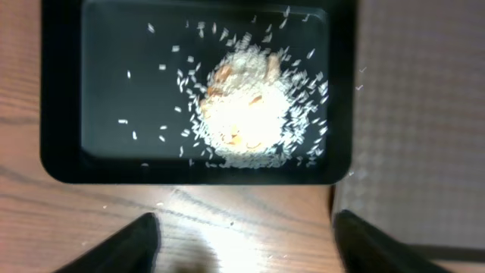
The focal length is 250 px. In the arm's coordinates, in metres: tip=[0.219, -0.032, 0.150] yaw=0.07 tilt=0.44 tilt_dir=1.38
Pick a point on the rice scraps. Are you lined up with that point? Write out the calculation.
Rice scraps: at (246, 114)
Where the gripper would land: (224, 164)
Gap right in the picture ≈ 0.021 m
Gap up in the picture ≈ 0.051 m
Picture right, in the arm's axes = (cos(yaw), sin(yaw)) = (cos(0.07), sin(0.07)) = (0.998, 0.070)
Picture up, in the arm's axes = (-sin(yaw), cos(yaw)) = (-0.070, 0.998)
Move = gap right × picture right + gap up × picture up = 0.021 × (0.998, 0.070) + 0.051 × (-0.070, 0.998) = (0.017, 0.052) m
New position = tip + move = (0.219, -0.032) + (0.017, 0.052) = (0.236, 0.020) m
Distance to move = √(0.017² + 0.052²) = 0.055 m
Lined up (within 0.02 m)? 0.055 ≥ 0.02, so no
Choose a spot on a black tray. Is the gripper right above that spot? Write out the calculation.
Black tray: at (61, 91)
Where the gripper would land: (224, 164)
Gap right in the picture ≈ -0.146 m
Gap up in the picture ≈ 0.069 m
Picture right, in the arm's axes = (cos(yaw), sin(yaw)) = (cos(0.07), sin(0.07)) = (0.998, 0.070)
Picture up, in the arm's axes = (-sin(yaw), cos(yaw)) = (-0.070, 0.998)
Move = gap right × picture right + gap up × picture up = -0.146 × (0.998, 0.070) + 0.069 × (-0.070, 0.998) = (-0.151, 0.059) m
New position = tip + move = (0.219, -0.032) + (-0.151, 0.059) = (0.068, 0.027) m
Distance to move = √((-0.151)² + 0.059²) = 0.162 m
Lined up (within 0.02 m)? 0.162 ≥ 0.02, so no
